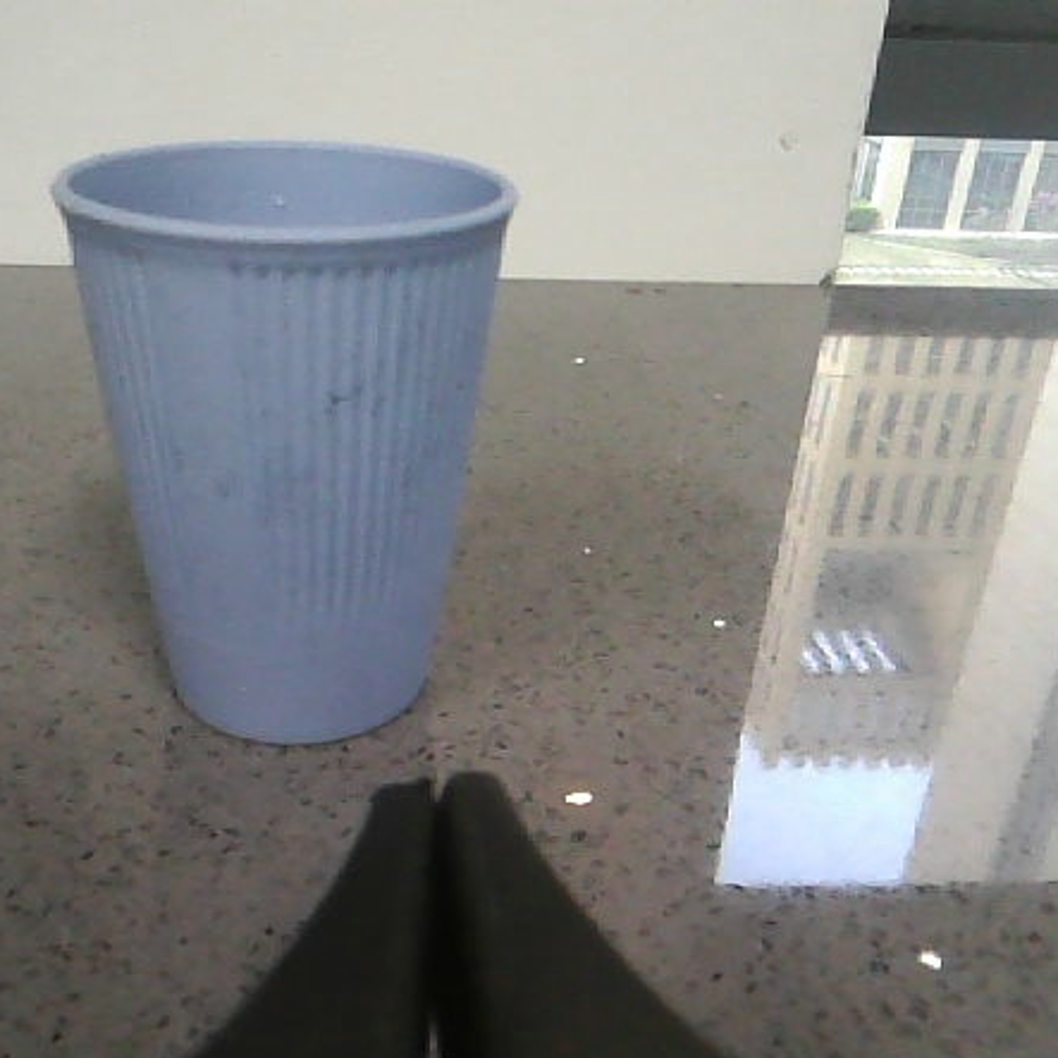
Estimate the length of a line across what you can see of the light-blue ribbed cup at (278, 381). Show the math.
Actual span ≈ 12.5 cm
Endpoints: (269, 741), (285, 144)
Span in the image = √((285 − 269)² + (741 − 144)²) = 597 px
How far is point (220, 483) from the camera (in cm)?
20.3
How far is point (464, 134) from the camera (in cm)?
53.3
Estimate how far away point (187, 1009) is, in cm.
18.1
